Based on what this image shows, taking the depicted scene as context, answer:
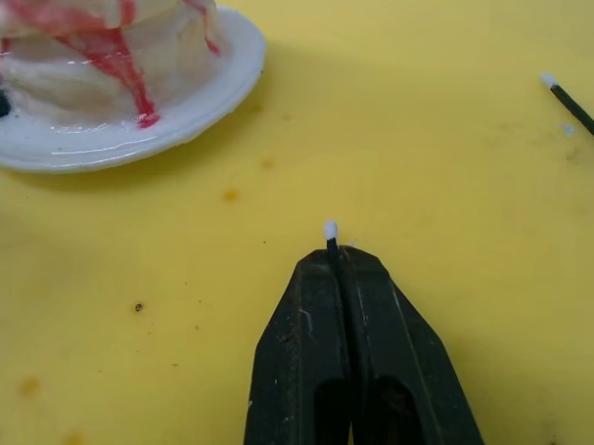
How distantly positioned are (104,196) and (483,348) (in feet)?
0.398

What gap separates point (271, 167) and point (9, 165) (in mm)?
85

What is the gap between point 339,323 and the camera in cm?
6.8

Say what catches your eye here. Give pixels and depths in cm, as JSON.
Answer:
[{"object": "cake", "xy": [96, 46], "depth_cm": 11.4}, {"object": "smooth shiny white plate", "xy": [200, 95], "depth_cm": 13.7}, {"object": "match", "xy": [331, 235], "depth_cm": 11.0}]

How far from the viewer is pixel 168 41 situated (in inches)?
4.92

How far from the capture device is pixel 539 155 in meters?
0.126

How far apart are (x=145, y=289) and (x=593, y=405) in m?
0.109

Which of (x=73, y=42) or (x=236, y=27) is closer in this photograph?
(x=73, y=42)

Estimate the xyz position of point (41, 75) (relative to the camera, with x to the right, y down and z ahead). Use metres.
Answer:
(-0.080, -0.046, 0.118)

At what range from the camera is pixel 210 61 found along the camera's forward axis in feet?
0.466

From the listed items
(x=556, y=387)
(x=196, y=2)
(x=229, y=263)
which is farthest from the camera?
(x=196, y=2)

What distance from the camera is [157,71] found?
4.96 inches

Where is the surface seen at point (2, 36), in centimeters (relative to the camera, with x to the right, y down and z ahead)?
(-8.7, -5.5, 11.3)

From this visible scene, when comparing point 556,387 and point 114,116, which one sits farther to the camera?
point 114,116

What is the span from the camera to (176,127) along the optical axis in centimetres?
12.8

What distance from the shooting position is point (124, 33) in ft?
0.378

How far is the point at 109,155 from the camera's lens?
12.3cm

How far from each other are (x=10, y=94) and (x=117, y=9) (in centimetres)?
5.7
